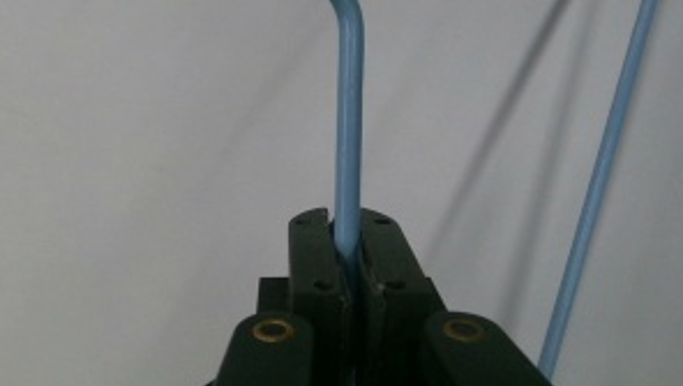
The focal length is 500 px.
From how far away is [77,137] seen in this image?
212mm

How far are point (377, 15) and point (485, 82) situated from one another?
0.049 m

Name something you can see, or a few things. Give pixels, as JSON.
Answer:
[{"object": "hanger", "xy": [351, 119]}]

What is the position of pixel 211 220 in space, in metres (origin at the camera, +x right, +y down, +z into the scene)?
(-0.050, 0.011, 0.187)

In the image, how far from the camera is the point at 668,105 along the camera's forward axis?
16.6 cm

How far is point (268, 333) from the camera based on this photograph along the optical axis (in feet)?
0.236

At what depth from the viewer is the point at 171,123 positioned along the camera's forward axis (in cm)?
20.3

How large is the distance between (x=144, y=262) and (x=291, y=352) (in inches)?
5.53

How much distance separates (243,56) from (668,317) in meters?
0.169

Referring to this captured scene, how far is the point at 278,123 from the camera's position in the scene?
0.632ft

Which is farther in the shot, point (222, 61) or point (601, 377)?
point (222, 61)

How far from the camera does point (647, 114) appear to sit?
0.166 meters

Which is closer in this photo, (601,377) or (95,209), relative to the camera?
(601,377)

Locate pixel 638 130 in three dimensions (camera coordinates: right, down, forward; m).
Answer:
(0.090, -0.019, 0.165)

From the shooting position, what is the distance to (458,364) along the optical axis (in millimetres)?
66

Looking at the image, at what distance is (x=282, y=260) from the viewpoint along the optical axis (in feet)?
0.579

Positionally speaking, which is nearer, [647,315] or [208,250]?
[647,315]

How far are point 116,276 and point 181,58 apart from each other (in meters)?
0.096
